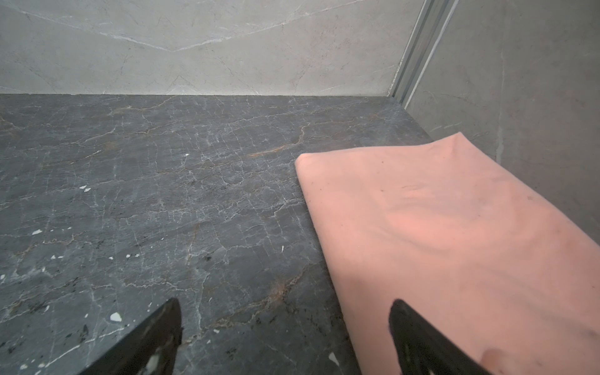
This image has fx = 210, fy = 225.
Aligning the TCP with the folded peach-salmon t-shirt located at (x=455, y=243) requires a shift to the right.
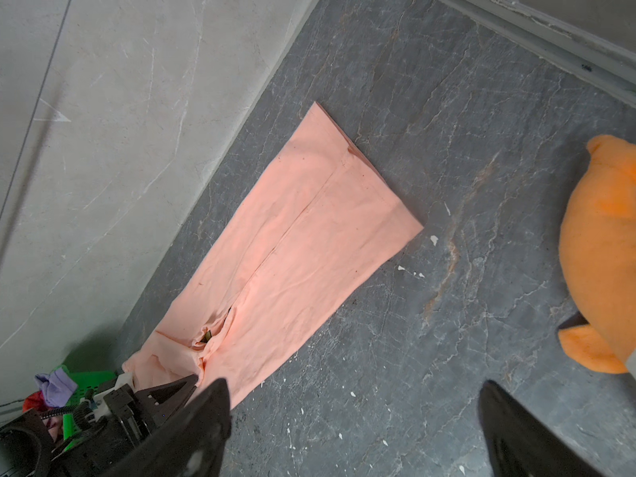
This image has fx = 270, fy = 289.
Aligning the TCP with the orange plush toy located at (x=634, y=256) requires a shift to the right.
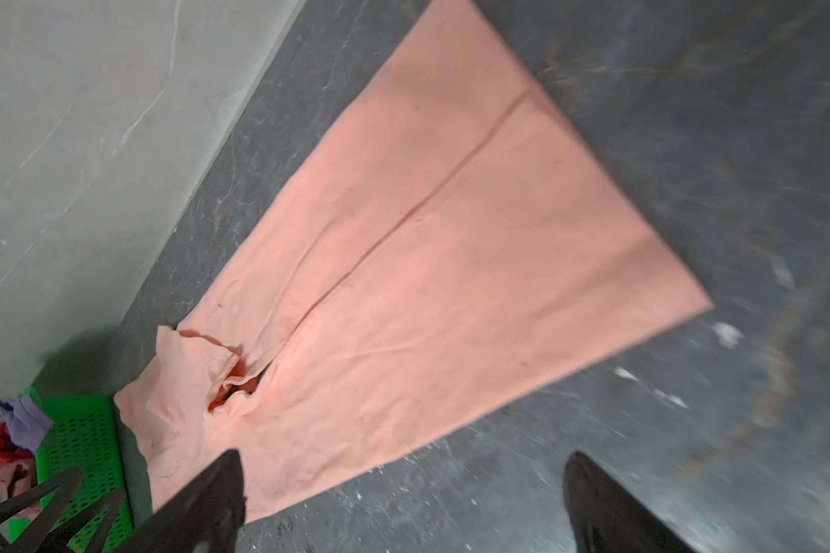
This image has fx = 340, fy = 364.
Aligning the TCP with the shirt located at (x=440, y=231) requires a shift to the right.
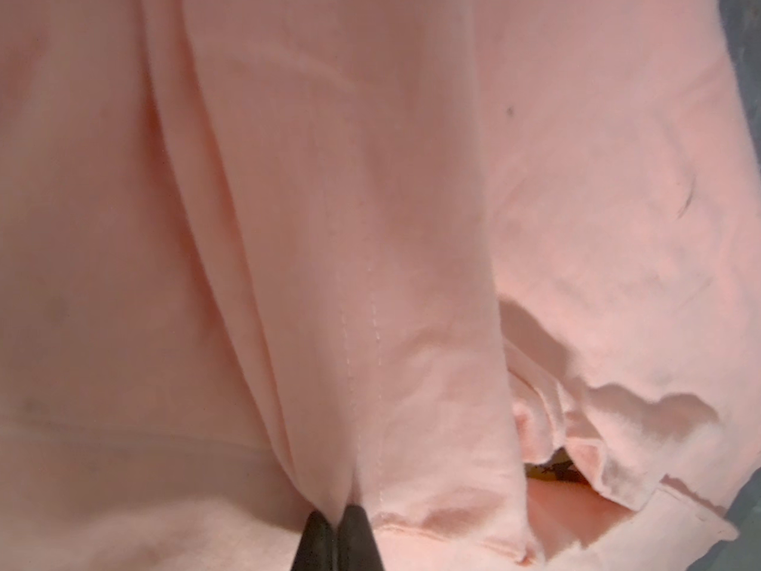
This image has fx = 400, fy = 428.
Aligning the TCP with the peach t-shirt located at (x=12, y=275) requires a shift to the left.
